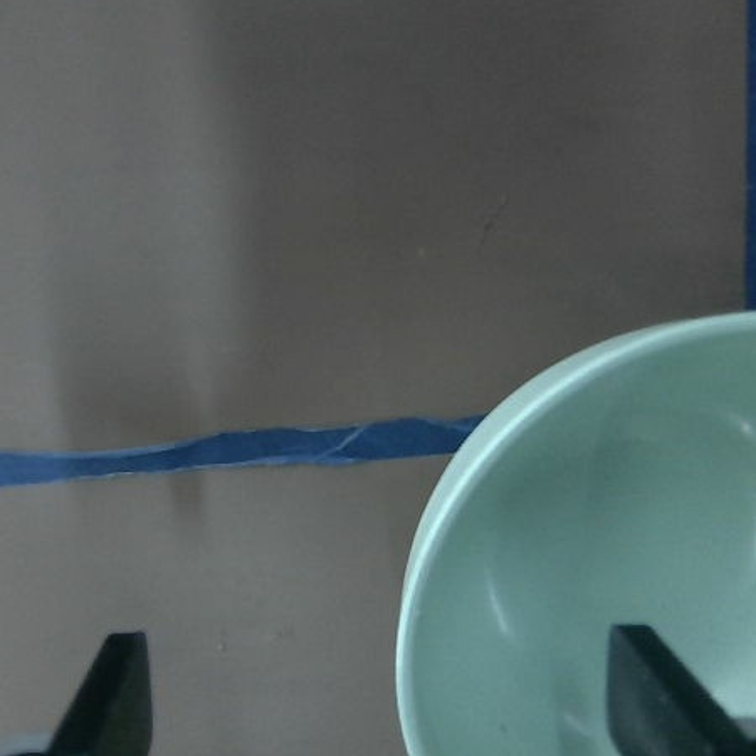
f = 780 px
Query: sideways + vertical offset from gripper axis to the green bowl at pixel (657, 483)
(Unit: centimeters)
Result: right 7.2, up 2.6
Query: Tell me the along-axis distance from the gripper's tips to the green bowl at pixel (657, 483). (Unit: centimeters)
Result: 3.5
